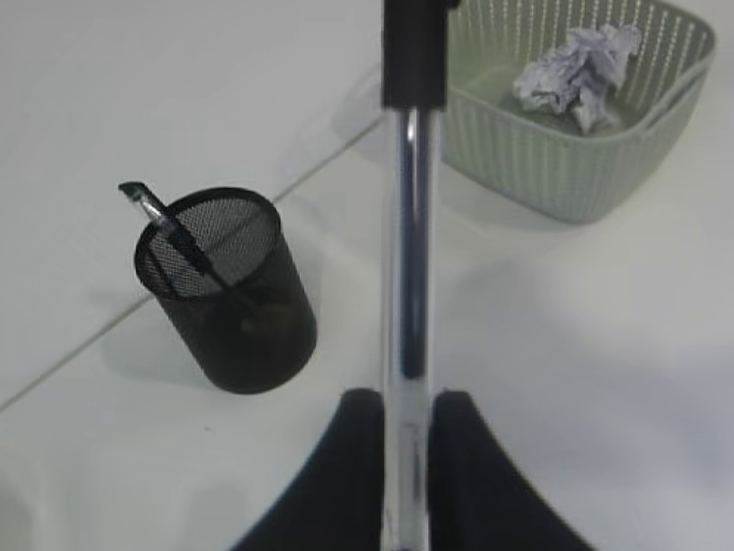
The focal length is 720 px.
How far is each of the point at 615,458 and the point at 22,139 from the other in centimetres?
55.6

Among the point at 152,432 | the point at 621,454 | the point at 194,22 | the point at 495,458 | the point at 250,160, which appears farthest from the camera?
the point at 194,22

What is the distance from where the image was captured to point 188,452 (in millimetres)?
444

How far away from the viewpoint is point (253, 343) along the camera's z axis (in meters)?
0.427

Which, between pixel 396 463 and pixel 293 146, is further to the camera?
pixel 293 146

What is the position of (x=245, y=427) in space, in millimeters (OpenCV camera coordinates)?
(-73, 92, 448)

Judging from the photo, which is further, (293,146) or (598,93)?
(293,146)

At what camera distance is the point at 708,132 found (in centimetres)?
54.0

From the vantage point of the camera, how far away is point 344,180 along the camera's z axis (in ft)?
1.860

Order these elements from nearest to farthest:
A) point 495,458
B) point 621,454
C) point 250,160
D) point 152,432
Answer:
point 495,458 → point 621,454 → point 152,432 → point 250,160

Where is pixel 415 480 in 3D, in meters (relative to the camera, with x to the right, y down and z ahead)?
(0.008, 0.032, 0.113)

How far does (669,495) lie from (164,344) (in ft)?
1.060

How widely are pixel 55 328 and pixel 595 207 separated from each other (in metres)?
0.382

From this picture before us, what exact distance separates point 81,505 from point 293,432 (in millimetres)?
127

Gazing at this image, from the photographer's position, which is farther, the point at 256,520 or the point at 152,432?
the point at 152,432

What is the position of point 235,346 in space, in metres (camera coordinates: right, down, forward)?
(-0.076, 0.041, 0.425)

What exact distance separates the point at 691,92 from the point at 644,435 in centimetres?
22.3

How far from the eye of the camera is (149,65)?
700 mm

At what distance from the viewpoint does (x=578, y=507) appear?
38.8 centimetres

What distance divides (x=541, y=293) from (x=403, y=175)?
38.9cm

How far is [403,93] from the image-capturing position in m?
0.100

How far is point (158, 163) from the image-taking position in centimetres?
61.1

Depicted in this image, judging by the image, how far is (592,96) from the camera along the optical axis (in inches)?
21.05
